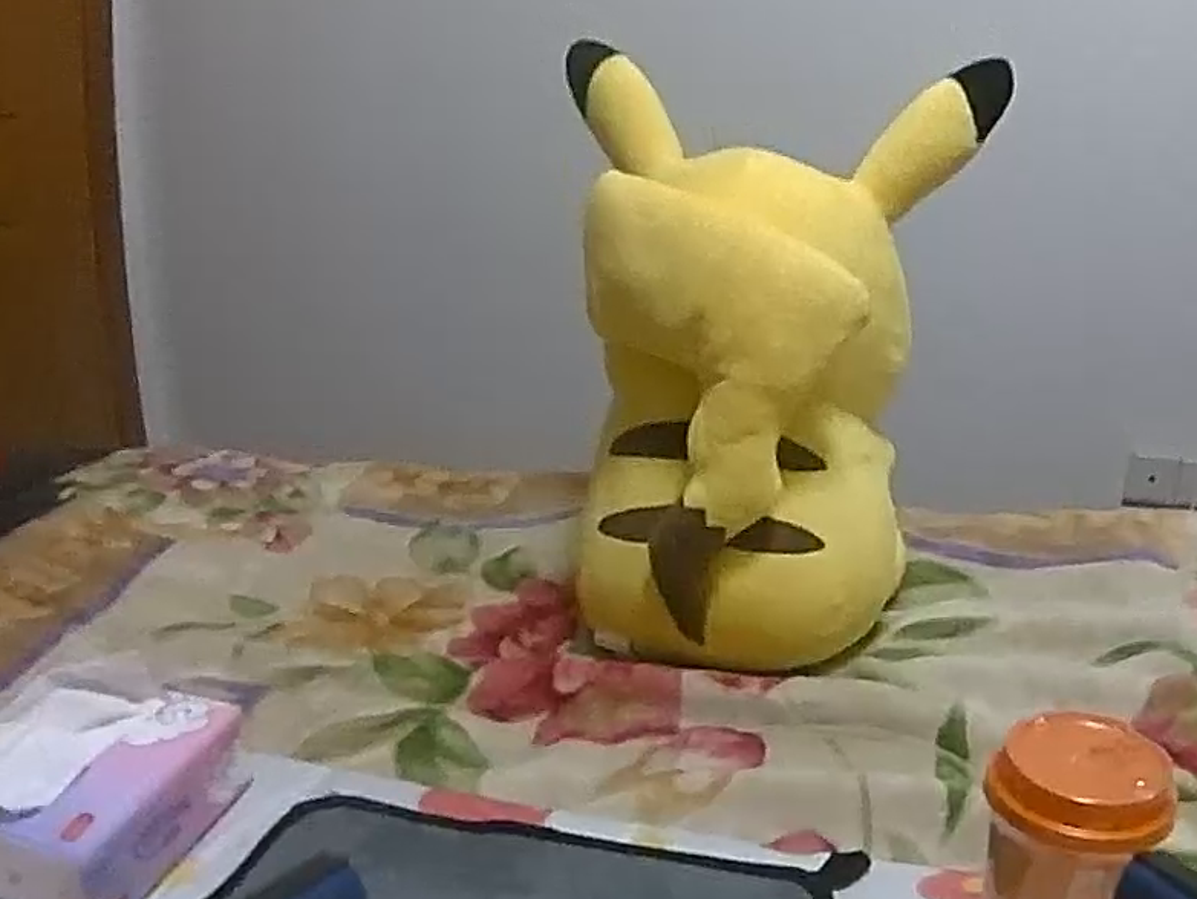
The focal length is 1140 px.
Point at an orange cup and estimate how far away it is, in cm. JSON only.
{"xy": [1076, 784], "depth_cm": 42.8}
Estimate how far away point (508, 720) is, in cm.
74.3
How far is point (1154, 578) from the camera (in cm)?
93.1
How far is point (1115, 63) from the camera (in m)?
1.480
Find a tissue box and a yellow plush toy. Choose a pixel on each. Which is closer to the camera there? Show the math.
Tissue box: at (72, 861), depth: about 46.2 cm
Yellow plush toy: at (744, 281), depth: about 68.6 cm
Depths: 46.2 < 68.6
Closer: tissue box
